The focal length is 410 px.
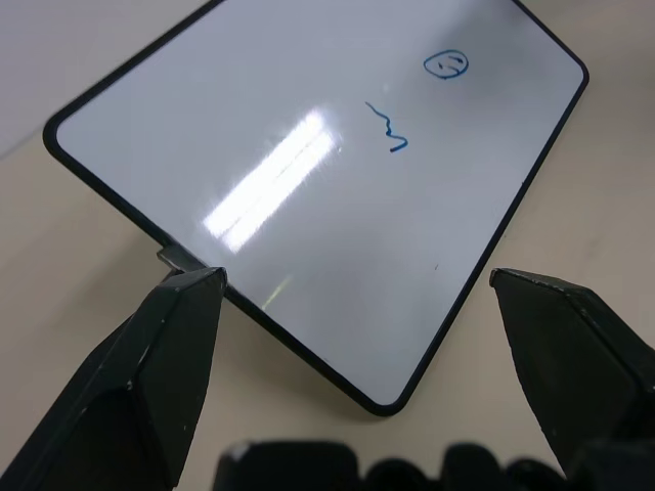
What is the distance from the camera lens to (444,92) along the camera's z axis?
0.240 meters

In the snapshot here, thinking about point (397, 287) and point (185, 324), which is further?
point (397, 287)

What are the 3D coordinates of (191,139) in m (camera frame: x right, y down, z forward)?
(-0.061, -0.048, 0.180)

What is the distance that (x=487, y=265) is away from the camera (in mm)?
234

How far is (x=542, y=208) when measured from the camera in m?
0.241

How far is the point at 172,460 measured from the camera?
0.068 m

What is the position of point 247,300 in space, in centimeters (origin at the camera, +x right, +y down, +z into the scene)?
(-3.4, 2.3, 17.2)

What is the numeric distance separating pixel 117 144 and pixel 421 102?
0.161m

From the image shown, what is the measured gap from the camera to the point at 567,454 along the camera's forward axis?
72 mm

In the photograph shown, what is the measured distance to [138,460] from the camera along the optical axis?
6.4cm

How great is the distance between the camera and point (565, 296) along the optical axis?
0.076m

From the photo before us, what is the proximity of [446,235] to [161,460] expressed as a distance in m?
0.178

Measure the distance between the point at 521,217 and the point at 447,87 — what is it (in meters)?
0.090

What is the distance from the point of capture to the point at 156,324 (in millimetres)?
67

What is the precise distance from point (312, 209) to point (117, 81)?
10.1 cm

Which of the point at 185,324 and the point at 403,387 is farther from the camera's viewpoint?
the point at 403,387

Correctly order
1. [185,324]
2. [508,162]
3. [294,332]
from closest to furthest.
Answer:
[185,324]
[294,332]
[508,162]

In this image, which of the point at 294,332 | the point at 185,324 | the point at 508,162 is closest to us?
the point at 185,324

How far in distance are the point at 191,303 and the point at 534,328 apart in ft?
0.231

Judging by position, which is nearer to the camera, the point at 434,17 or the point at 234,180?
the point at 234,180

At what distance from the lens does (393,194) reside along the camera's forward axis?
21.0 centimetres

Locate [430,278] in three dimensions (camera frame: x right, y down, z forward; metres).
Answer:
(0.051, 0.016, 0.202)

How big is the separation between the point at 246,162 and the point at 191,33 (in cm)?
6.9
